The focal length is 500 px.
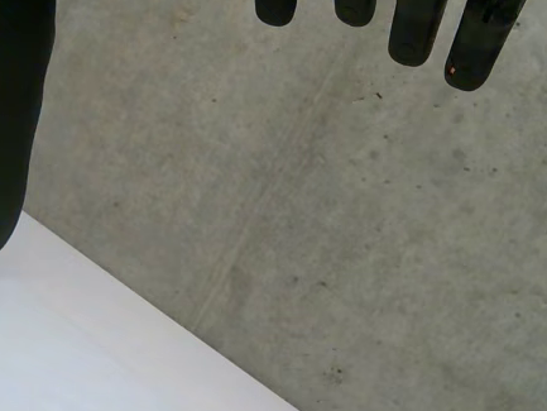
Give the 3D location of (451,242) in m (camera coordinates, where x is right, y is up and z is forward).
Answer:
(0.224, -0.046, 0.636)

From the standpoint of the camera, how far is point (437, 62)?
0.64 metres

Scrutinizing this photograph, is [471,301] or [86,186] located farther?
[86,186]

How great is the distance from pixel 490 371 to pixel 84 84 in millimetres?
733

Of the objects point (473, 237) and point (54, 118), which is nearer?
point (473, 237)

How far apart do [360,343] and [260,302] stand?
0.485 ft

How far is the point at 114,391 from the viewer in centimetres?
51.0

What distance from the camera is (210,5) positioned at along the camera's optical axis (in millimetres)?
744

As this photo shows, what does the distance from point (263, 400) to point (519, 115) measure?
0.49m

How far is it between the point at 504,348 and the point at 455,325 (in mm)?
61

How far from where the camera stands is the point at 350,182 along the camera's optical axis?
67.6 cm

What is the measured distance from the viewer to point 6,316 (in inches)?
20.83

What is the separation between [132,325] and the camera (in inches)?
26.12

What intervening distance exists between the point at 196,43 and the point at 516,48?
0.44 metres

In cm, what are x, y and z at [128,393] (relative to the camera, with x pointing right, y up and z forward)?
(-15.3, -19.8, 51.8)

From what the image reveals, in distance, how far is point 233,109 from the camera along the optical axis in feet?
2.39

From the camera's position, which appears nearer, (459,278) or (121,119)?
(459,278)

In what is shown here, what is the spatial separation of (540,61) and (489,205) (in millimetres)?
184

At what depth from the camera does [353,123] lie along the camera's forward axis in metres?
0.68

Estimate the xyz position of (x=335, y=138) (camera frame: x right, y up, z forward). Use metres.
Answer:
(0.084, 0.091, 0.683)

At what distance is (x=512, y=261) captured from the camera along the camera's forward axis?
614 mm
